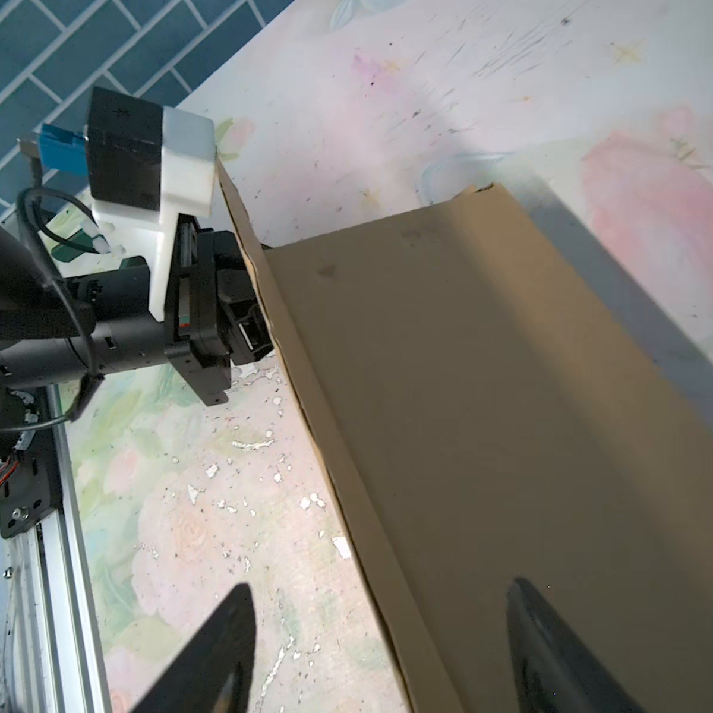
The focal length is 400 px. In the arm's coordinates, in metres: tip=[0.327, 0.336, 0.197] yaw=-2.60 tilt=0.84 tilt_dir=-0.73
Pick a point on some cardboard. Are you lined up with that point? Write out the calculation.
Cardboard: pixel (556, 473)
Going straight down, the gripper lands at: (459, 549)
Error right in the image ≈ 0.053 m
Error up in the image ≈ 0.034 m
Image right, in the arm's axes = (cos(yaw), sin(yaw)) = (cos(-2.60), sin(-2.60)) = (-0.857, -0.516)
Image up, in the arm's axes = (-sin(yaw), cos(yaw)) = (0.516, -0.857)
Move = error right * image right + error up * image up = 0.053 * (-0.857, -0.516) + 0.034 * (0.516, -0.857) = (-0.028, -0.056) m
Target = tip + move = (0.327, 0.336) + (-0.028, -0.056) = (0.299, 0.280) m
Distance to move = sqrt((-0.028)^2 + (-0.056)^2) = 0.063 m
Lined up (within 0.02 m)? 0.063 >= 0.02, so no
